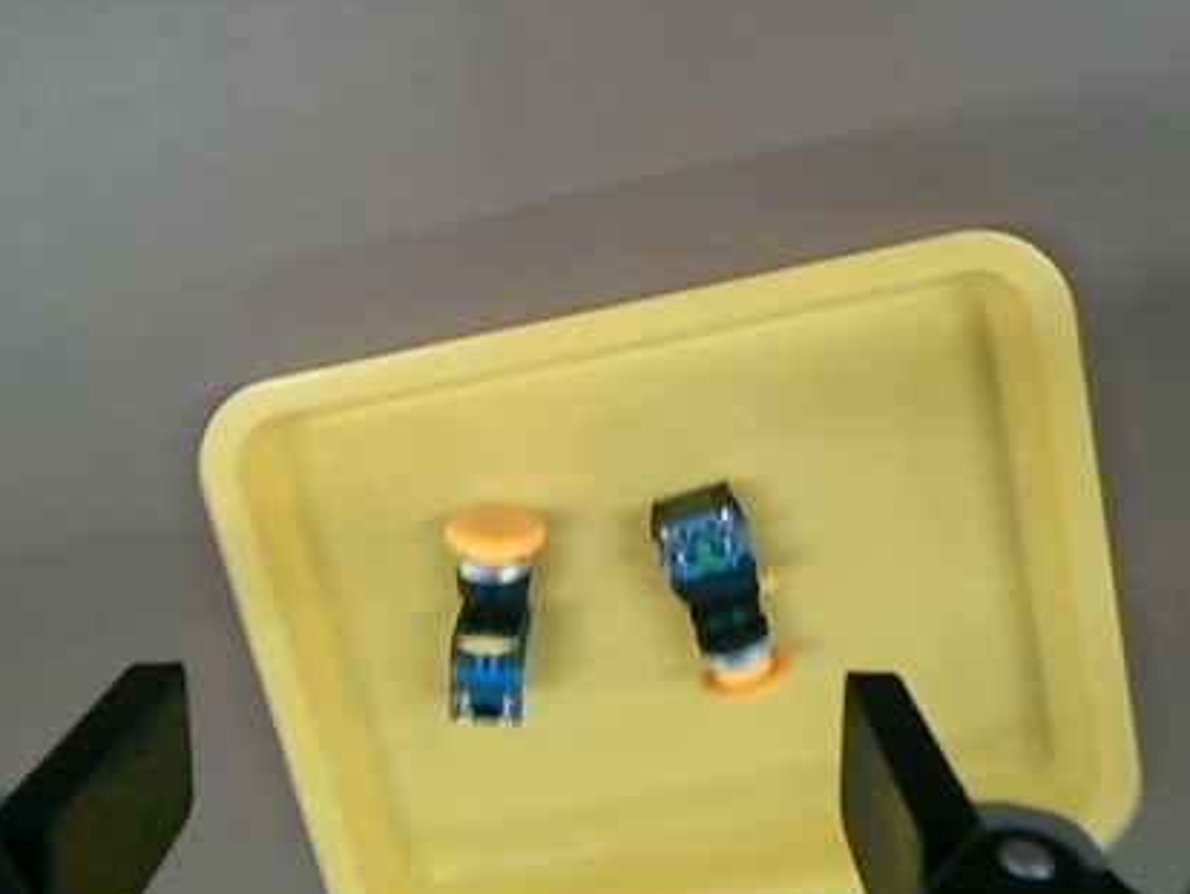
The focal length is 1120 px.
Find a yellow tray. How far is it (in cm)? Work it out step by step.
Pixel: (886, 398)
Endpoints: (270, 704), (1102, 526)
Apparent size = sqrt((1102 - 270)**2 + (704 - 526)**2) = 851 px
Actual size ~ 33.0 cm
Distance from the camera = focal length * actual size / apparent size = 1120 * 33.0 / 851 = 43.4 cm
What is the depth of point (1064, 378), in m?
0.404
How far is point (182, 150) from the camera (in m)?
0.432
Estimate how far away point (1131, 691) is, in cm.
45.8
